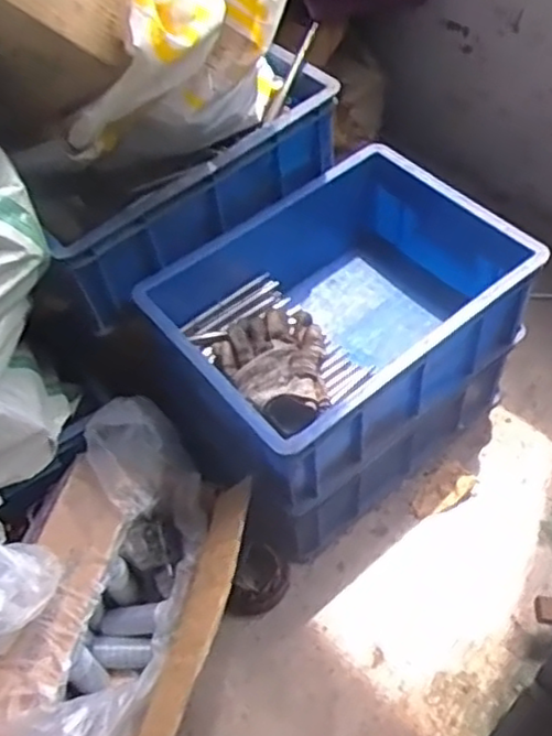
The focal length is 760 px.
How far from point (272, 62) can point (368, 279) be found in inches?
12.11

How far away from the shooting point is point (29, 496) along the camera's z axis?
0.93 m

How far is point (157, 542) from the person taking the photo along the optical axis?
88.9 centimetres

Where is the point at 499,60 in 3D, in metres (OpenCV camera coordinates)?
(0.348, -0.480, 1.176)

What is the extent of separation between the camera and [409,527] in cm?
97.8

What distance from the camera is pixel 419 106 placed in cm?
129.5

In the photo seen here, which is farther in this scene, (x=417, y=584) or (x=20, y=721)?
(x=417, y=584)

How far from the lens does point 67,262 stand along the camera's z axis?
2.677 feet

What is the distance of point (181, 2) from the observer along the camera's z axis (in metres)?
0.70

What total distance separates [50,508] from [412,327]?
1.679 feet

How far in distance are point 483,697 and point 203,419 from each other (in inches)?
17.88

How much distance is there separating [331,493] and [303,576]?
5.39 inches

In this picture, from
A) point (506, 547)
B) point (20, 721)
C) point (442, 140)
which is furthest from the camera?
point (442, 140)

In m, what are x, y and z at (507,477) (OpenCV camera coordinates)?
(0.306, 0.145, 1.001)

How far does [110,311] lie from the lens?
2.945 feet

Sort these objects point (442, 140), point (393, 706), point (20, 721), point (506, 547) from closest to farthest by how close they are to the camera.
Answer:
point (20, 721)
point (393, 706)
point (506, 547)
point (442, 140)

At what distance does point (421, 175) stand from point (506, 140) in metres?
0.37

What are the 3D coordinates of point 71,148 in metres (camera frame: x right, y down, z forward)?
(-0.218, -0.233, 0.805)

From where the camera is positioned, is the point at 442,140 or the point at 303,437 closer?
the point at 303,437

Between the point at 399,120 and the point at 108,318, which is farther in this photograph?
the point at 399,120

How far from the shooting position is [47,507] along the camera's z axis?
0.92 meters

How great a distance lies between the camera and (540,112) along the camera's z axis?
3.845 feet

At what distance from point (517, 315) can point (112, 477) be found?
520 millimetres
